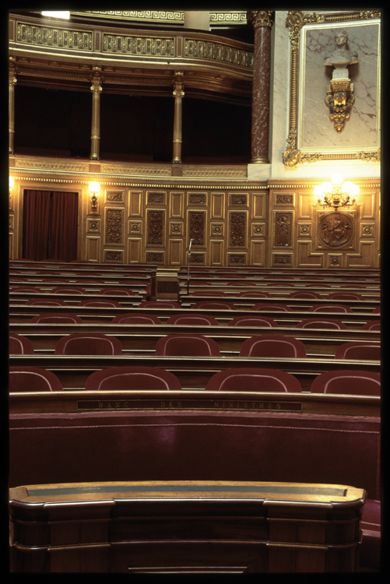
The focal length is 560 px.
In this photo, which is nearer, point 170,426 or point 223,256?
point 170,426

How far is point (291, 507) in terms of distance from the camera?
1.28 metres

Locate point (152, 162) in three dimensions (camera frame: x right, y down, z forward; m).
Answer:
(-1.24, -3.83, 16.61)

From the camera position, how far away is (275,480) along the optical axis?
232 cm

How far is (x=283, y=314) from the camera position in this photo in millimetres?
6168

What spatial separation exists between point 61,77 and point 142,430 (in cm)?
1567

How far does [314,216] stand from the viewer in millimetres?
15445

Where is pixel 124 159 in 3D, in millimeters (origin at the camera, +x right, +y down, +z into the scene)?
(-2281, -4322, 18312)

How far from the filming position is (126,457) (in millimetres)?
2332

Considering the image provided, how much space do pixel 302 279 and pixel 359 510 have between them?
10124mm

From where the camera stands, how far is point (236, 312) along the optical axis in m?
6.23

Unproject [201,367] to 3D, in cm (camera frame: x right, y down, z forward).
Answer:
(4, 53, 390)

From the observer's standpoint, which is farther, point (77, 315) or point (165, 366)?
point (77, 315)

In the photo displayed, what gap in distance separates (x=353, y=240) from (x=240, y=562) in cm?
1466

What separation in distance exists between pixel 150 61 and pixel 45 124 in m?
4.54

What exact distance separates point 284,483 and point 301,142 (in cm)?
1482

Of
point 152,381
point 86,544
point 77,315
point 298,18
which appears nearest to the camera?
point 86,544

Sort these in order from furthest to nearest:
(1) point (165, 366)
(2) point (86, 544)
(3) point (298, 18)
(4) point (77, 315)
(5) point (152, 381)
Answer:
(3) point (298, 18)
(4) point (77, 315)
(1) point (165, 366)
(5) point (152, 381)
(2) point (86, 544)

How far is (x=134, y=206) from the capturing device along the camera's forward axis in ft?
52.9

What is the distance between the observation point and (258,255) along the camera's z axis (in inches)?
629

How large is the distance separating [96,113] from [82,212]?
2.95 m

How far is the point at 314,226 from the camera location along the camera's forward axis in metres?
15.5

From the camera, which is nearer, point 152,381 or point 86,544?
point 86,544
